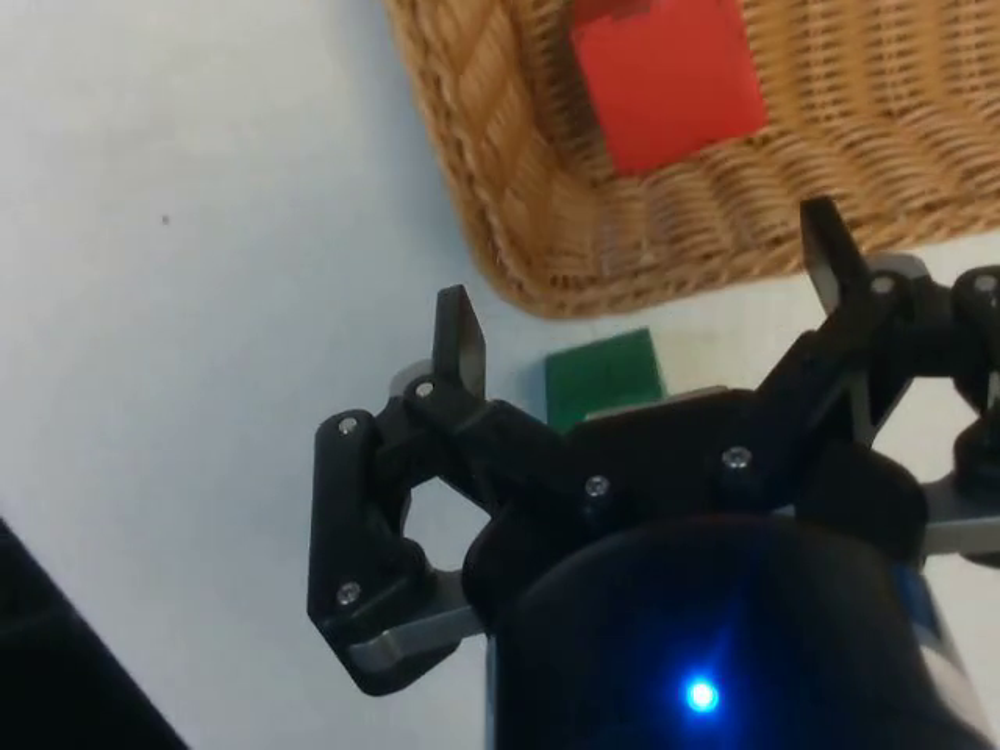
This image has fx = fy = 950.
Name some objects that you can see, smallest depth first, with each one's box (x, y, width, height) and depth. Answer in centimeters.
1. red block: [572, 0, 195, 173]; 28.9 cm
2. brown wicker basket: [386, 0, 614, 317]; 34.5 cm
3. green block: [545, 330, 121, 103]; 40.3 cm

